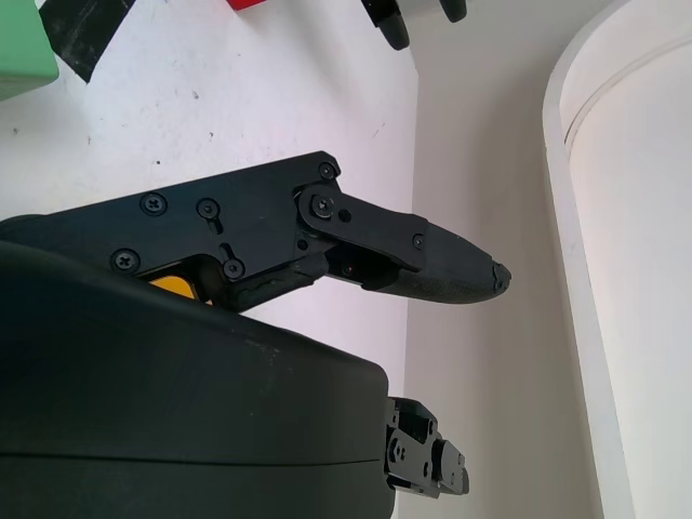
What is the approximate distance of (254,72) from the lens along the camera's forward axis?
34.1cm

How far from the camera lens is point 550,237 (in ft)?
2.75

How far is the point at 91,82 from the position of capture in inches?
8.17

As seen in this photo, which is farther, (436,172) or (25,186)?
(436,172)

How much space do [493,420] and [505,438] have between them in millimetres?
35

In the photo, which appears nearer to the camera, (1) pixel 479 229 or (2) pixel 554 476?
(2) pixel 554 476

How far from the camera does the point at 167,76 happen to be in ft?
0.83

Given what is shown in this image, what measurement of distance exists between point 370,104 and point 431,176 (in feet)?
1.41

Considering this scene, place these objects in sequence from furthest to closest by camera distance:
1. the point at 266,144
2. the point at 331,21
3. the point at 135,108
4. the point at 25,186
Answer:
the point at 331,21
the point at 266,144
the point at 135,108
the point at 25,186

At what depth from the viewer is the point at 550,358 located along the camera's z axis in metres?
0.75

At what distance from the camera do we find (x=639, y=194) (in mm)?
796

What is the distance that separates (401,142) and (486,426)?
0.52 m

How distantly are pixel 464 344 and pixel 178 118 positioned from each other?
0.69m

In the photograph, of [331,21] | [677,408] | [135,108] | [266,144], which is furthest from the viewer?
[677,408]

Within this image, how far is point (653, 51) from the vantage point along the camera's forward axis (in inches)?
33.96

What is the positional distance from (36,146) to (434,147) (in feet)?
3.07

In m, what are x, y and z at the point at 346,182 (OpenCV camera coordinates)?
(-0.010, -0.093, 0.504)

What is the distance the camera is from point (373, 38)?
0.63 meters

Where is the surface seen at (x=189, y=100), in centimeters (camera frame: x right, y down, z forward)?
(-10.6, -10.3, 27.1)

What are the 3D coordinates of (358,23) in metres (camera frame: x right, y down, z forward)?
(0.005, -0.324, 0.576)

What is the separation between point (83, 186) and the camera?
20.2 centimetres

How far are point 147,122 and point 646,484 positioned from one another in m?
0.80
